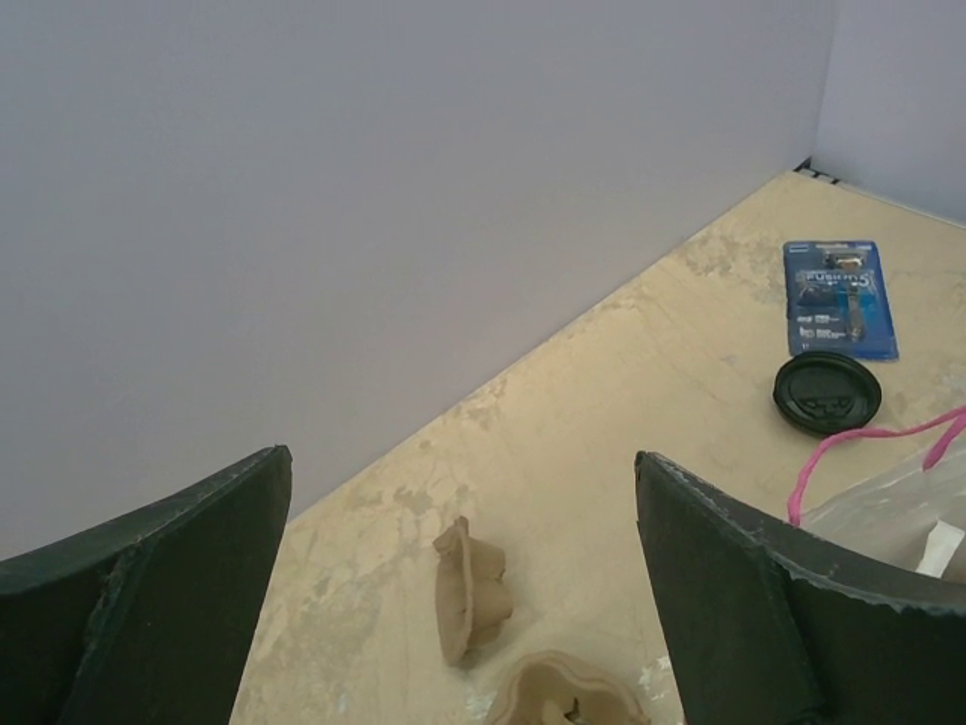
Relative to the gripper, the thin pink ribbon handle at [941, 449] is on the right.
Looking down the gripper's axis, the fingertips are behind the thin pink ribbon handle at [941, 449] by 7 centimetres.
